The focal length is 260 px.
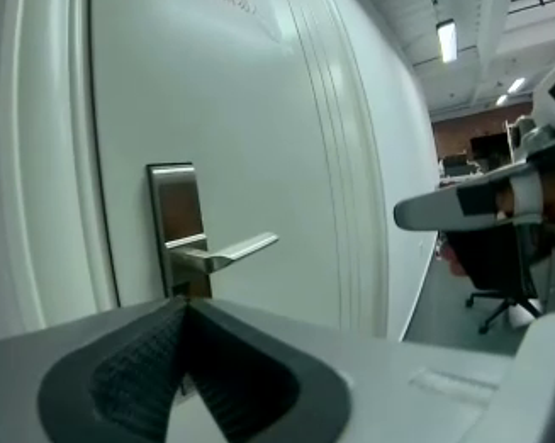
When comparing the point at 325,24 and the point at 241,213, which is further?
the point at 325,24

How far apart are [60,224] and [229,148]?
268 millimetres

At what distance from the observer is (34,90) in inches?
5.86

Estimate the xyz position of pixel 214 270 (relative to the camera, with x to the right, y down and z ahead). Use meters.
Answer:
(-0.068, 0.057, 0.285)

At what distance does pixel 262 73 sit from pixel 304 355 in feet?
1.658

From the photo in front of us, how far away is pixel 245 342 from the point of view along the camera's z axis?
0.261ft

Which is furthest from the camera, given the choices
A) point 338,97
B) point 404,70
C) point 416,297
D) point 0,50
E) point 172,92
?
point 404,70

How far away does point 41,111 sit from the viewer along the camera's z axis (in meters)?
0.158

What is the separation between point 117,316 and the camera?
0.080 m

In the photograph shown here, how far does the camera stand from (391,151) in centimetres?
129.5

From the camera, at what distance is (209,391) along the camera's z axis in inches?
3.80

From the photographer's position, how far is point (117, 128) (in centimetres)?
23.7

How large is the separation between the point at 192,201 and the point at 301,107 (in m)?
0.387

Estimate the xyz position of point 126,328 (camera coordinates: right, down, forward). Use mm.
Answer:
(-47, 38, 74)

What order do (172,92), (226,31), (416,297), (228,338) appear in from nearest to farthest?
(228,338), (172,92), (226,31), (416,297)

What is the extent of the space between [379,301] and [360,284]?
0.247 m

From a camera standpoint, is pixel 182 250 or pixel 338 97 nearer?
pixel 182 250

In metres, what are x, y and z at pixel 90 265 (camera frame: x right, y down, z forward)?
(-0.187, 0.054, 0.218)

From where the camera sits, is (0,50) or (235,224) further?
(235,224)

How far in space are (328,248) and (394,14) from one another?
2848 millimetres

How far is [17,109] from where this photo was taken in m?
0.136

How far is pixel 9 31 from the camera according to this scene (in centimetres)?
11.1

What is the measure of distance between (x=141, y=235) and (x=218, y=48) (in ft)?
1.097
